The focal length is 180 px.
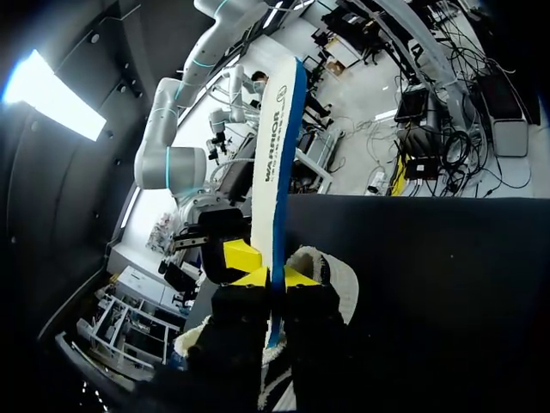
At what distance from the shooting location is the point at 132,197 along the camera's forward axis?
137.91 inches

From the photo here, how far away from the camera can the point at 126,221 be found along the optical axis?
3499 millimetres

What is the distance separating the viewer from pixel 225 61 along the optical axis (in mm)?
3749

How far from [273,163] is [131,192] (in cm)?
497.4

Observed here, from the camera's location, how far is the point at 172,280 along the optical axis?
2.807 m

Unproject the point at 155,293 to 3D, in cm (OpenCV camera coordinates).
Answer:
(-268.0, 202.5, 299.9)

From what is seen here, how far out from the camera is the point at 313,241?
23.4 cm

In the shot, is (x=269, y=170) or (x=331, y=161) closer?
(x=269, y=170)

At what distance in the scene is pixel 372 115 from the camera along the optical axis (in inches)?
60.56

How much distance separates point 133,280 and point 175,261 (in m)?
1.225

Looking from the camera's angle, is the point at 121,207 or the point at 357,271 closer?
the point at 357,271

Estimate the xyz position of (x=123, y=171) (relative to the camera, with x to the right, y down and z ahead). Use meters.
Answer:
(-3.657, -0.736, 3.139)

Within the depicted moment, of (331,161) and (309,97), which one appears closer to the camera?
(331,161)

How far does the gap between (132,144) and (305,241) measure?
463.6 centimetres

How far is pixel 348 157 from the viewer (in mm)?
1600

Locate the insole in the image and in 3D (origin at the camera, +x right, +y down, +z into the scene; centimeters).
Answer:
[277, 129], at (0.0, -4.4, 10.4)

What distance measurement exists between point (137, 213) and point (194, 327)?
4.550 metres

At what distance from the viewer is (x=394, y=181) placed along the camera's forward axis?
0.981 m
